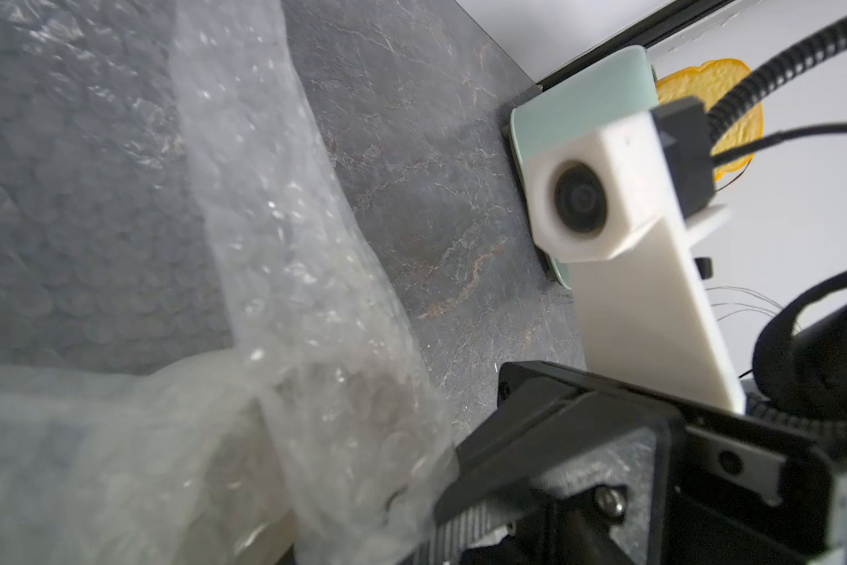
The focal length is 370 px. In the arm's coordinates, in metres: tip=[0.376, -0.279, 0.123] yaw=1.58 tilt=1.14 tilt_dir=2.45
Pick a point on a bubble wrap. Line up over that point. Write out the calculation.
Bubble wrap: at (141, 232)
Where the gripper would land: (449, 520)
Offset right in the picture ≈ -0.050 m
Offset up in the picture ≈ 0.091 m
Picture right, in the arm's axes = (cos(yaw), sin(yaw)) = (cos(1.58), sin(1.58)) = (-0.009, 1.000)
Picture up, in the arm's axes = (-sin(yaw), cos(yaw)) = (-1.000, -0.009)
Move = offset right · picture right + offset up · picture up = -0.050 · (-0.009, 1.000) + 0.091 · (-1.000, -0.009) = (-0.091, -0.051) m
New position = tip + move = (0.376, -0.279) + (-0.091, -0.051) = (0.285, -0.330) m
Length of the move = √((-0.091)² + (-0.051)²) = 0.104 m
Lined up before moving (within 0.02 m)? 0.104 ≥ 0.02, so no
